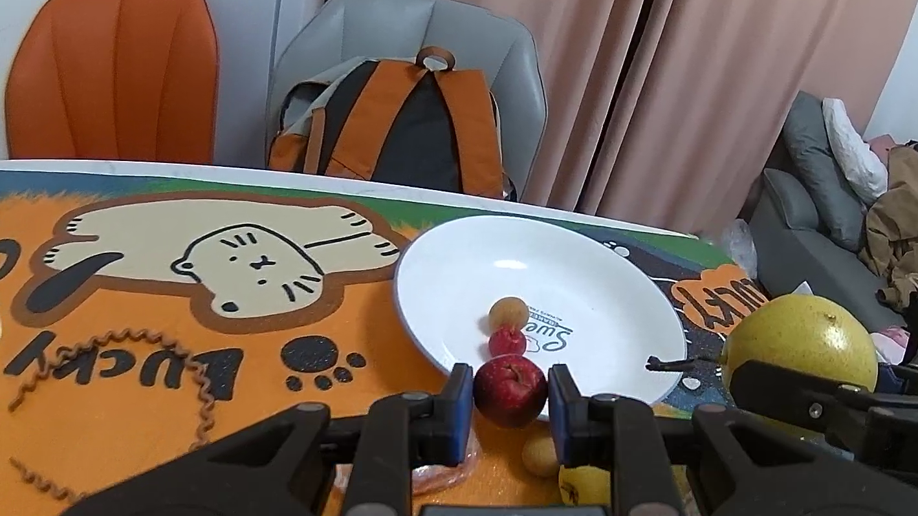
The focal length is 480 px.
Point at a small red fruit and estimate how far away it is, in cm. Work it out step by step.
Position in the image: (508, 383)
Edges: (510, 354), (510, 427)
Apparent size = 427 - 354 = 73 px
True size ≈ 2.2 cm
Depth = focal length · true size / apparent size = 480 · 2.2 / 73 = 14.5 cm
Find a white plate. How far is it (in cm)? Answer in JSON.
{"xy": [598, 319], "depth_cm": 37.4}
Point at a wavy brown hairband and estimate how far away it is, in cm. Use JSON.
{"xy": [138, 336], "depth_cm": 23.4}
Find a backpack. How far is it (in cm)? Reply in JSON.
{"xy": [404, 123], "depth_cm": 67.7}
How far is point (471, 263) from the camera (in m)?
0.367
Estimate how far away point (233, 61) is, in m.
0.830
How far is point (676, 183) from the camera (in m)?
1.841
